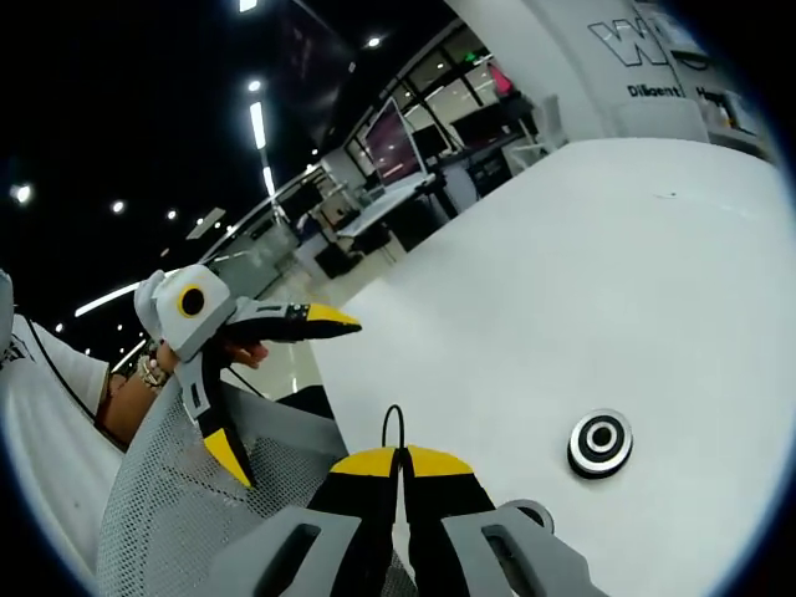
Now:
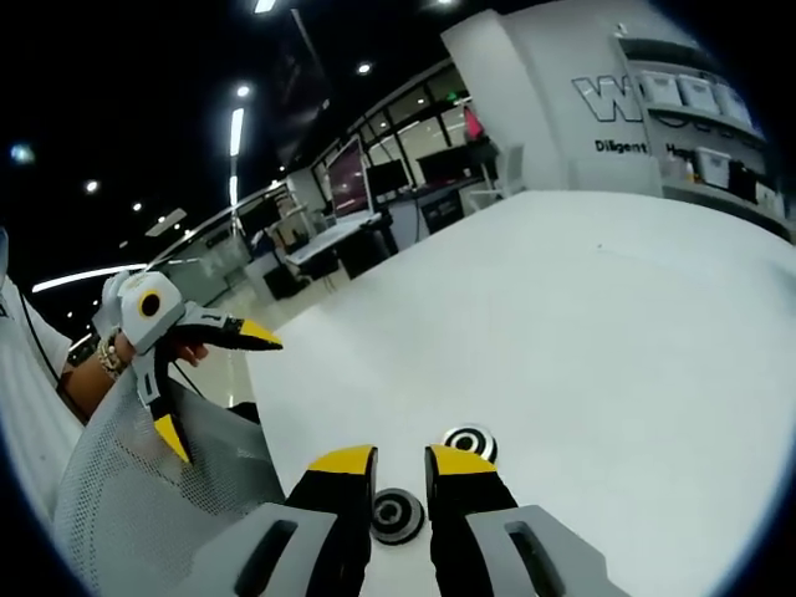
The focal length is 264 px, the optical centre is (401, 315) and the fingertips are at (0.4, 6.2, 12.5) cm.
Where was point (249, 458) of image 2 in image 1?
[323, 458]
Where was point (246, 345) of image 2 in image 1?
[314, 334]
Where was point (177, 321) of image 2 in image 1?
[227, 319]
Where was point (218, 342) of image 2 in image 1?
[279, 336]
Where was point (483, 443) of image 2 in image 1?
[621, 435]
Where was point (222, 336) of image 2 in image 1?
[285, 327]
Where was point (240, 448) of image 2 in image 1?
[312, 449]
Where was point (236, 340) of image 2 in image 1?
[303, 329]
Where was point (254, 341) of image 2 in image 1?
[325, 326]
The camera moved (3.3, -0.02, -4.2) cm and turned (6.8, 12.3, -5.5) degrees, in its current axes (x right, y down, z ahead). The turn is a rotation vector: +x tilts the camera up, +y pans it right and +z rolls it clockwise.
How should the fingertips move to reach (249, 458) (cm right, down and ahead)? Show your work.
Same point in image 1: (323, 458)
Lens distortion: too large to triangulate
Depth ≈ 23.2 cm
Right of the camera ≈ -17.4 cm
Down from the camera ≈ 16.4 cm
From the fingertips = (right, down, depth) - fingertips = (-17.4, 16.4, 23.2) - (0.4, 6.2, 12.5) = (-17.8, 10.2, 10.7) cm
Is that point where the fingertips would close? no
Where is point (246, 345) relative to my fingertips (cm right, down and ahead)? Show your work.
Same point in image 1: (314, 334)
Lens distortion: too large to triangulate
Depth ≈ 23.2 cm
Right of the camera ≈ -15.6 cm
Down from the camera ≈ 3.0 cm
From the fingertips = (right, down, depth) - fingertips = (-15.6, 3.0, 23.2) - (0.4, 6.2, 12.5) = (-16.0, -3.2, 10.7) cm
Is that point where the fingertips would close? no
